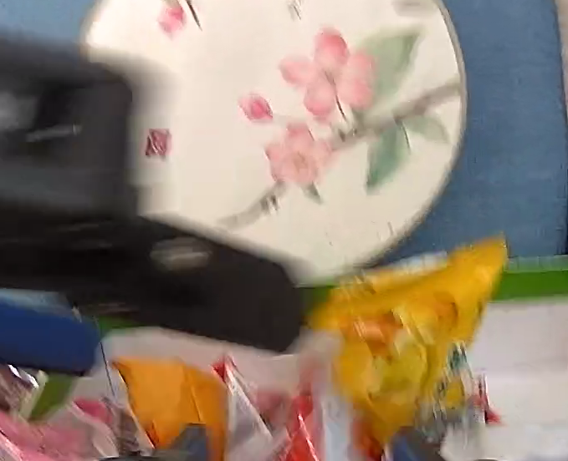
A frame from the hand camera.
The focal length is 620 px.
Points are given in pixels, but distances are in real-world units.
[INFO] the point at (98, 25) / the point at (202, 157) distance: 9.1 centimetres
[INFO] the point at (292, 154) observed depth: 31.5 centimetres
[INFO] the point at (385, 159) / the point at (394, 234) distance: 3.9 centimetres
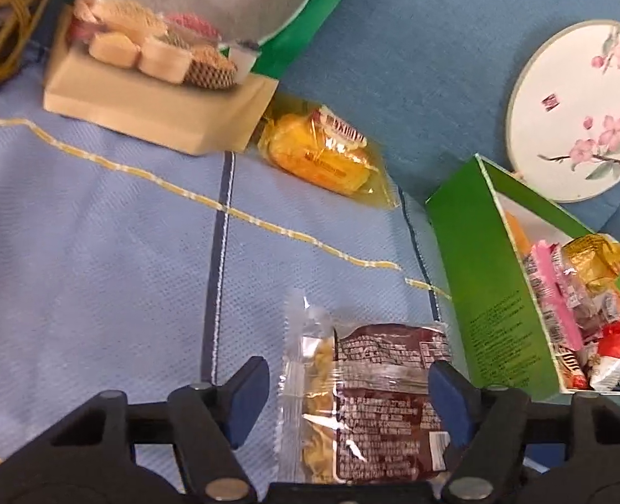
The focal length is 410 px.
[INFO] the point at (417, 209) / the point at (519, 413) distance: 28.9 centimetres
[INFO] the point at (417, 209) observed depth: 35.5 centimetres
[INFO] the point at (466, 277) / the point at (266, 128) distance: 17.9 centimetres
